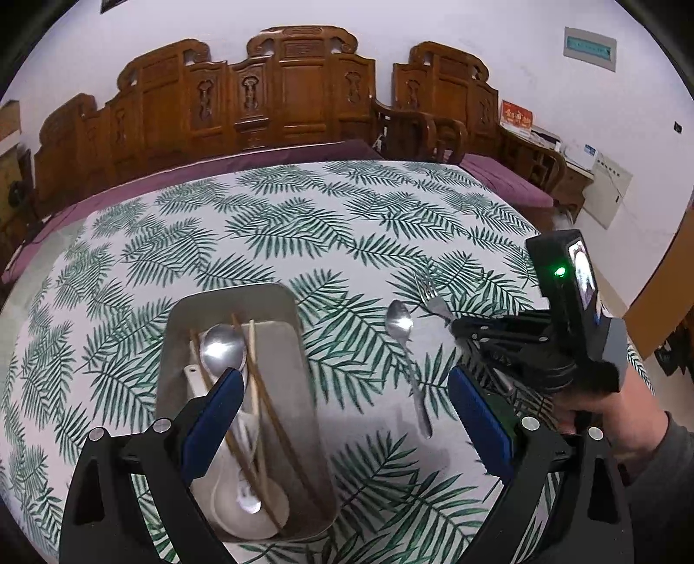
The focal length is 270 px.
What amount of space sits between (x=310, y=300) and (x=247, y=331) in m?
0.079

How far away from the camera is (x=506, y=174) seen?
3.350 ft

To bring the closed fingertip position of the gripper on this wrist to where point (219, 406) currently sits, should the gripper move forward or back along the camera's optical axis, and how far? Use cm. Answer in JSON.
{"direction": "back", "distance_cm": 4.0}

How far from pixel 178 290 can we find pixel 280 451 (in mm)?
239

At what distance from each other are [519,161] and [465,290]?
1.344 m

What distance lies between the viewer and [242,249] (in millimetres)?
358

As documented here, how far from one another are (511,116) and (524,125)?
4.83 inches

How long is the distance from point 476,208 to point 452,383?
503 millimetres

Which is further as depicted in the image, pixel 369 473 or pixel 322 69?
pixel 322 69

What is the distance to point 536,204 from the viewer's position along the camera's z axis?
90.0 cm

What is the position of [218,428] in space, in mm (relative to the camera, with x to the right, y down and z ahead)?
(-50, 52, 86)

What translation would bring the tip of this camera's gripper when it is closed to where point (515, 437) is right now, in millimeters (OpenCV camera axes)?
(54, 10, -67)

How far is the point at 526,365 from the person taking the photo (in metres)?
0.146

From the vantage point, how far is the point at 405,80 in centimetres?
101.4

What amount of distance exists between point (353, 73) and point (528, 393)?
1.380m

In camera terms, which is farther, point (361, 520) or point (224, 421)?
point (361, 520)

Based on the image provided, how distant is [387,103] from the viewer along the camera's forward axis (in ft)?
3.664

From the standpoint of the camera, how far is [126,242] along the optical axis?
14.31 inches

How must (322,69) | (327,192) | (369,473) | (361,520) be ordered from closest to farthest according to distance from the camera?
(361,520)
(369,473)
(327,192)
(322,69)

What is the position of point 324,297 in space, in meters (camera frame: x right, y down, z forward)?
(-0.025, 0.002, 0.303)

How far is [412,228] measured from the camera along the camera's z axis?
0.415 meters

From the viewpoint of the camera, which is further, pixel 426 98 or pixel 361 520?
pixel 426 98

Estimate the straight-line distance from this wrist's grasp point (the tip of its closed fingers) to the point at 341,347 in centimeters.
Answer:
12.9

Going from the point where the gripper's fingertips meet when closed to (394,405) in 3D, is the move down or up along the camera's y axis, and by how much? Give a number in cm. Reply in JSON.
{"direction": "down", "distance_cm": 6.2}

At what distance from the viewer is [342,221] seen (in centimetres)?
41.7

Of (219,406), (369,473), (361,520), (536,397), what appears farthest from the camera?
(536,397)

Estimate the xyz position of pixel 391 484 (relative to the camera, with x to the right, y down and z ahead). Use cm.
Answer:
(3.5, 14.9, 17.0)
